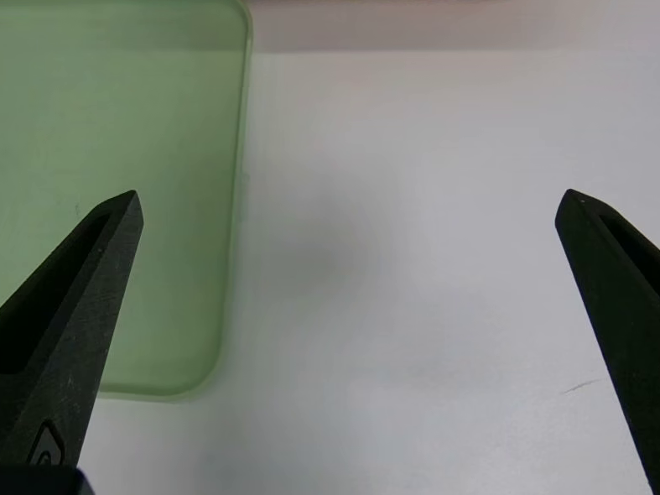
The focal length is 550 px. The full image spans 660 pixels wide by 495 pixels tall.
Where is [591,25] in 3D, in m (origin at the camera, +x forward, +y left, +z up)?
(0.351, -0.167, 0.142)

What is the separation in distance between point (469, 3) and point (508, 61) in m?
0.049

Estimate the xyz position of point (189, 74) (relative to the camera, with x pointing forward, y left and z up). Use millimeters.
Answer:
(358, 95, 117)

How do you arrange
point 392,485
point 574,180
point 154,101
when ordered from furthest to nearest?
point 154,101 → point 574,180 → point 392,485

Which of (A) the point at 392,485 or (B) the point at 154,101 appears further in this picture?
(B) the point at 154,101

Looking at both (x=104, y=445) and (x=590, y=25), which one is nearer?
(x=104, y=445)

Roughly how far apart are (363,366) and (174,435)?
0.117 meters

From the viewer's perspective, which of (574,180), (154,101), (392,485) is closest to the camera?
(392,485)

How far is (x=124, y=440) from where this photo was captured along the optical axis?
1.032 feet

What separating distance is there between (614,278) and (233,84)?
0.302 metres

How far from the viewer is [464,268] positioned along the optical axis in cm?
32.4

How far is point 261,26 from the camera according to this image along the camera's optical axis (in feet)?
1.197

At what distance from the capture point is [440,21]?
35.8cm

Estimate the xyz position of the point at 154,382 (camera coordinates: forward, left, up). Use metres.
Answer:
(0.319, 0.104, -0.080)

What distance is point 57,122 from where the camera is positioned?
0.356m

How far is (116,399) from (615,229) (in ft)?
0.970

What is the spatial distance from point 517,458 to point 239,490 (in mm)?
154

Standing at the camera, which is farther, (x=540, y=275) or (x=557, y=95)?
(x=557, y=95)

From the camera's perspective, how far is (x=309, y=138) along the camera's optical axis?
0.346 meters

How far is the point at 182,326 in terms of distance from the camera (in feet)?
1.065

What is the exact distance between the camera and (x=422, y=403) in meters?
0.310

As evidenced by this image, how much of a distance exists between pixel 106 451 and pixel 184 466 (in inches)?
1.89

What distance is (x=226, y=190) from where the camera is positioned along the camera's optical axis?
1.115 feet
